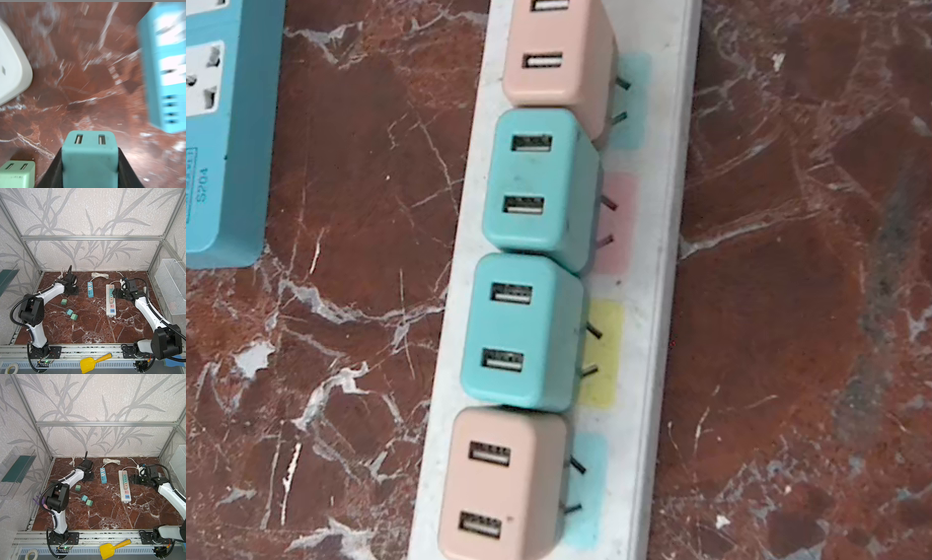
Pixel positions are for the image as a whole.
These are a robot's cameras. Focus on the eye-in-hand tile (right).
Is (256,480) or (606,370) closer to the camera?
(606,370)

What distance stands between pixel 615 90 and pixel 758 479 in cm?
13.6

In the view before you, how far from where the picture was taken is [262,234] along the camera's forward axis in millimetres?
312

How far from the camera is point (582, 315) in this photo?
22.3 cm

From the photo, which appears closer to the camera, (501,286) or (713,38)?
(501,286)

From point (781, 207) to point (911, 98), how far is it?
0.06m

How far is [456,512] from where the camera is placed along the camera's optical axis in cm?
19.5

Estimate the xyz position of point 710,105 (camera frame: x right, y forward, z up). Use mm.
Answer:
(57, 272, 64)

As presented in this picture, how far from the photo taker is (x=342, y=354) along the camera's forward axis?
0.969ft

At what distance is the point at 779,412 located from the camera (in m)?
0.25

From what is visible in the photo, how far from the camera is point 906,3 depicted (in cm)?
26.1

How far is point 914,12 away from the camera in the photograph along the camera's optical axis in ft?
0.85

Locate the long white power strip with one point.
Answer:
[584, 284]

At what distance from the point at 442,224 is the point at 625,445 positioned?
0.12 meters

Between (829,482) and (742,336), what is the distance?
5.1 centimetres

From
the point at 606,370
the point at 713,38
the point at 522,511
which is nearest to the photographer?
the point at 522,511

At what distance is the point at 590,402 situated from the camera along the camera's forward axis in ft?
0.77

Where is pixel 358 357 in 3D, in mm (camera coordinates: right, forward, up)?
(-89, 294, -32)
